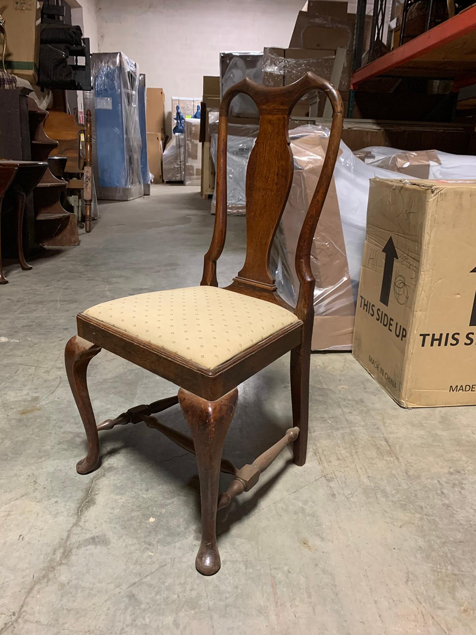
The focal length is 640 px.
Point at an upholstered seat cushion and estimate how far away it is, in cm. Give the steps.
Pixel: (195, 320)
Opposite edges: (85, 315), (298, 320)
Apparent span = sqrt((298 - 85)^2 + (320 - 315)^2) = 213 px
Real span: about 46.2 cm
Distance = focal length * real span / apparent span = 640 * 46.2 / 213 = 138.8 cm
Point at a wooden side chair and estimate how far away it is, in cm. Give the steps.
Pixel: (221, 316)
Opposite edges: (198, 568), (304, 76)
Apparent span = sqrt((304 - 198)^2 + (568 - 76)^2) = 503 px
Real span: about 111.4 cm
Distance = focal length * real span / apparent span = 640 * 111.4 / 503 = 141.7 cm
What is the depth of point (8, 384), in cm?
174.4
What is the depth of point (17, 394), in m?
1.707
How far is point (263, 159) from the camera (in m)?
1.495
